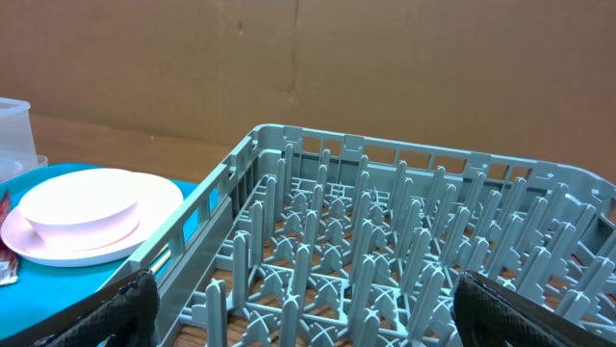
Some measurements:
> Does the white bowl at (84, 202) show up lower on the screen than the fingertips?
Nope.
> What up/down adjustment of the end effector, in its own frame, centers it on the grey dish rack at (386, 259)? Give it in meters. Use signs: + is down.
0.150
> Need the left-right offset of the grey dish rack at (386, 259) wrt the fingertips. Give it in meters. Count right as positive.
0.084
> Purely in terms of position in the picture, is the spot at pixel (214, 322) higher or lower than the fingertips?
Lower.
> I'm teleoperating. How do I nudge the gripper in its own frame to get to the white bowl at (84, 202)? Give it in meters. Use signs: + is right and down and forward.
(-0.240, 0.098, 0.217)
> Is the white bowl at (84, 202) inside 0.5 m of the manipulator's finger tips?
Yep.
